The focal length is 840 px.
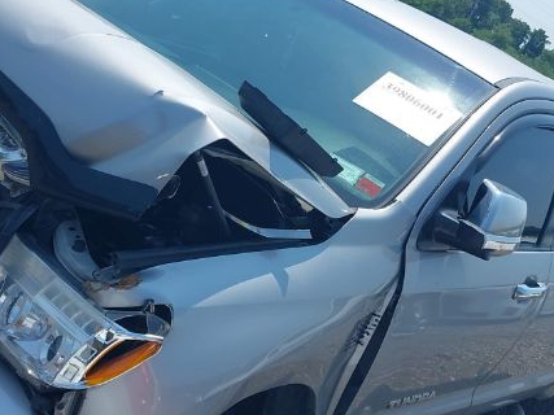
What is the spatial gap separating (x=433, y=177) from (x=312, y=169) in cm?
54

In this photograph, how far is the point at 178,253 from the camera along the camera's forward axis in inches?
87.7

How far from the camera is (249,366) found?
2318 millimetres

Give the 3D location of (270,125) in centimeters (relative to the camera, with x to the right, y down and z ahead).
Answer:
(-2, -27, 278)

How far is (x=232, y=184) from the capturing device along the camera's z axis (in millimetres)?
2707

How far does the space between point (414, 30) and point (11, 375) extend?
237 centimetres

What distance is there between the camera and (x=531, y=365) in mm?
4302

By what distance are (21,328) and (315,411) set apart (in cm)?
112

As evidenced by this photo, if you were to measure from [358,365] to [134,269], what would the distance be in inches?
42.6

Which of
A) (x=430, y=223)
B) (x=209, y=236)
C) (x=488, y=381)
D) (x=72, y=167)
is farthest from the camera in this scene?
(x=488, y=381)

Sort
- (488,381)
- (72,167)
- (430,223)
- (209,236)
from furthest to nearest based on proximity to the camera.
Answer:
(488,381), (430,223), (209,236), (72,167)

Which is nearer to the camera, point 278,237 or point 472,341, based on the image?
point 278,237

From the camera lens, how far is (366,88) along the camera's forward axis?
10.9 feet

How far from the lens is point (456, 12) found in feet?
234

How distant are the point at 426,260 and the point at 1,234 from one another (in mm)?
1520

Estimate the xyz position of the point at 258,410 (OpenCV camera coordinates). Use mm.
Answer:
(-60, 669, 2738)

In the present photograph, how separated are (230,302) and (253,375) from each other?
0.24 m

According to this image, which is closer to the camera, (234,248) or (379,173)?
(234,248)

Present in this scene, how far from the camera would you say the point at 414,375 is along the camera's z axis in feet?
10.7

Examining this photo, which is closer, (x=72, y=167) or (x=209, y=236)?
(x=72, y=167)

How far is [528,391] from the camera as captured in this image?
4.55 metres

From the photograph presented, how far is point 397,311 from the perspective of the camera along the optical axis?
2.92 metres

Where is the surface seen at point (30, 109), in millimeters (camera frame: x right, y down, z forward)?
(-641, -254, 2183)
